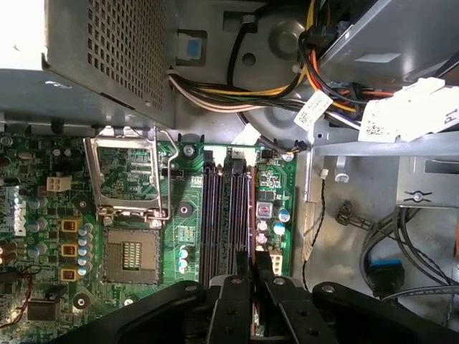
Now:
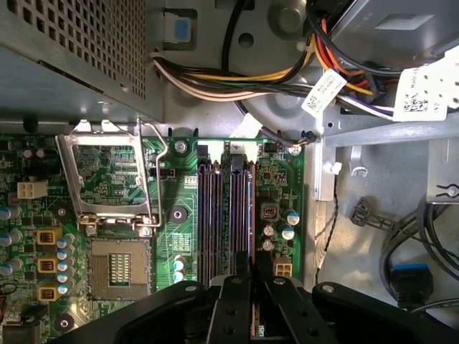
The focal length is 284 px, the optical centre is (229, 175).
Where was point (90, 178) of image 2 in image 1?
[109, 176]
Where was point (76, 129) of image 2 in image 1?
[101, 133]
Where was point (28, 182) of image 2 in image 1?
[56, 177]
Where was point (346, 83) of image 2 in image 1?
[332, 102]
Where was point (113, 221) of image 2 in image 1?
[128, 213]
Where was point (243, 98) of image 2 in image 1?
[245, 110]
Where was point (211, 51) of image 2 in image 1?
[218, 68]
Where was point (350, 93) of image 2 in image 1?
[337, 110]
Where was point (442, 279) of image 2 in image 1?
[411, 273]
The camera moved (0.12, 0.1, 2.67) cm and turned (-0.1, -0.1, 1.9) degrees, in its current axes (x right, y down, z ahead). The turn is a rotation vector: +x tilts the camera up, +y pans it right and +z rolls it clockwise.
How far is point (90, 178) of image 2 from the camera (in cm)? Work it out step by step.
In image 1: (109, 176)
Lens distortion: small
Without the rotation = (109, 176) rotated by (0.1, 0.1, -1.9) degrees = (110, 179)
Disparity in x = 110 − 90 = 20 px
Pixels from centre = 110 − 229 = -119 px
Depth = (focal length × move right − pixels from centre × move ahead) / disparity = (284 × 0.12 − (-119) × 2.67) / 20 = (34.08 − (-317.73)) / 20 = 351.81 / 20 = 17.6 cm
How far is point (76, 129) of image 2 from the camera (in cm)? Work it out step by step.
In image 1: (101, 133)
Lens distortion: small
Without the rotation = (101, 133) rotated by (0.1, 0.1, -1.9) degrees = (100, 137)
Disparity in x = 100 − 76 = 24 px
Pixels from centre = 100 − 229 = -129 px
Depth = (focal length × move right − pixels from centre × move ahead) / disparity = (284 × 0.12 − (-129) × 2.67) / 24 = (34.08 − (-344.43)) / 24 = 378.51 / 24 = 15.8 cm
